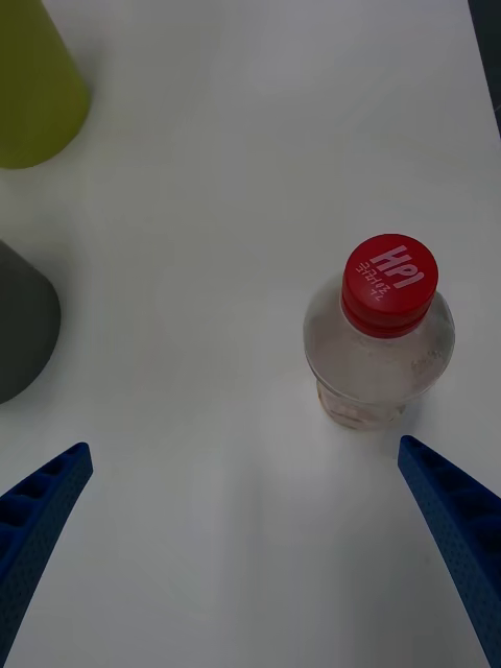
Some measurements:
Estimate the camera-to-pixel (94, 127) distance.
About 0.476 m
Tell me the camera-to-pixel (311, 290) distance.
About 0.360 m
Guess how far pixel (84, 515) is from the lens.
About 0.348 m
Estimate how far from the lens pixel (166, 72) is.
About 0.475 m
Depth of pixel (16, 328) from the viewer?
About 0.353 m
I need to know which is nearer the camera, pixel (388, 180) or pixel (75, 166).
Pixel (388, 180)
